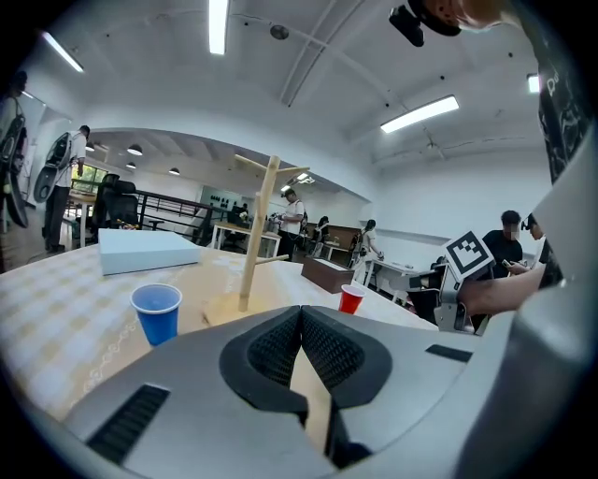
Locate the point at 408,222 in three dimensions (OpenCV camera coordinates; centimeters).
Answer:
(267.9, -38.3, 293.3)

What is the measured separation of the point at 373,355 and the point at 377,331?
0.063ft

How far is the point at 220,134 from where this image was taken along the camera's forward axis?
85.05 inches

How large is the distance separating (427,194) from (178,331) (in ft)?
13.62

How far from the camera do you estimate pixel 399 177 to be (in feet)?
10.66

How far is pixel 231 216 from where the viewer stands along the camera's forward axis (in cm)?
296.5

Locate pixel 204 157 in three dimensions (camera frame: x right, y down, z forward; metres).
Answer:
(-3.235, -2.762, 3.968)

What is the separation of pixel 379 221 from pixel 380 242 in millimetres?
615

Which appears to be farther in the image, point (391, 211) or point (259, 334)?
point (391, 211)

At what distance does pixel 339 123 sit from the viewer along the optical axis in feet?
9.22

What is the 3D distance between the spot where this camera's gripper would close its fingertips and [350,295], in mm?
347

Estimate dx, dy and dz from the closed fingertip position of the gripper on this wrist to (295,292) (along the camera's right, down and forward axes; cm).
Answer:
(-1.7, 13.3, 35.7)

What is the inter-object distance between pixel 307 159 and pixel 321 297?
3.12 meters

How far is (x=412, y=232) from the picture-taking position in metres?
2.82

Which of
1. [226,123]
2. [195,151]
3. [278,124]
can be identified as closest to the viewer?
[226,123]

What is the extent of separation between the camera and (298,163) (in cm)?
285.4

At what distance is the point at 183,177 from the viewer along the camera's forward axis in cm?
386.6

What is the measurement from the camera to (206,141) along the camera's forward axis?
2.23 meters

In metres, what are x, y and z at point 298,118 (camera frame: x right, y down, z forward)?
(0.003, -2.686, 2.633)

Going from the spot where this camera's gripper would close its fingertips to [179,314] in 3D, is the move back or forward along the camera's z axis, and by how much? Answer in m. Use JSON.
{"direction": "forward", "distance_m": 0.093}

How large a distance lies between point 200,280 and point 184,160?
5721 millimetres

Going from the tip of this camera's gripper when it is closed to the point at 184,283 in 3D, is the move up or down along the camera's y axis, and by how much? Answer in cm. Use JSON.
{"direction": "down", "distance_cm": 6.8}

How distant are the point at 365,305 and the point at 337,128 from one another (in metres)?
4.01

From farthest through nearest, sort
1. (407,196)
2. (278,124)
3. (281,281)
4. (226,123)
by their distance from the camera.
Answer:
(407,196)
(278,124)
(226,123)
(281,281)

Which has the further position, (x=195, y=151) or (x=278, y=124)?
(x=195, y=151)

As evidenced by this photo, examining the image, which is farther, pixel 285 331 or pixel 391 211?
pixel 391 211

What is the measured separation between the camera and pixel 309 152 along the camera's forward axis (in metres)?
2.89
